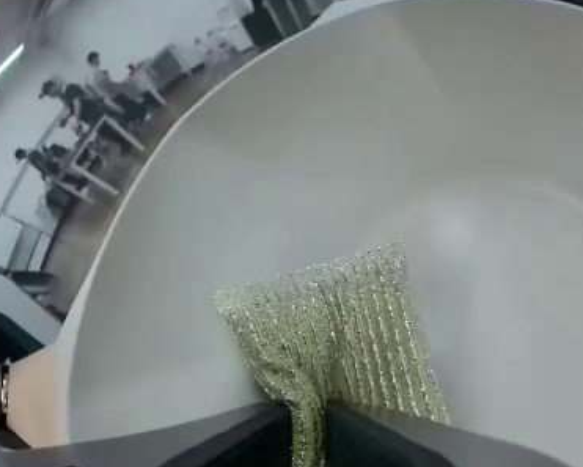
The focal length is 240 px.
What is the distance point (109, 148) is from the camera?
3.01 m

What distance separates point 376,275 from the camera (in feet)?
0.39

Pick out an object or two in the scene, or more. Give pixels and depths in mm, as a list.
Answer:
- glittery green scrubber [344, 335]: 107 mm

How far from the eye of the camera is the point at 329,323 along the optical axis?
110 millimetres

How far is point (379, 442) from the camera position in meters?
0.06

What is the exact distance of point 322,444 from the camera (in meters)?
0.08

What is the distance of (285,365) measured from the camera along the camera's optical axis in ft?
0.33

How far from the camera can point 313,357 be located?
0.10 metres

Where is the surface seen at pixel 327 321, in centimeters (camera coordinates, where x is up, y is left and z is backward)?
(-4.3, -1.7, -11.0)

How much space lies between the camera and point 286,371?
98 mm

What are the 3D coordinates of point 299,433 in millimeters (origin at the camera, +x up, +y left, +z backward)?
(-87, -2, -83)

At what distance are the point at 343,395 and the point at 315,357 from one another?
2.5cm

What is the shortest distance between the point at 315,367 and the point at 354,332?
26mm
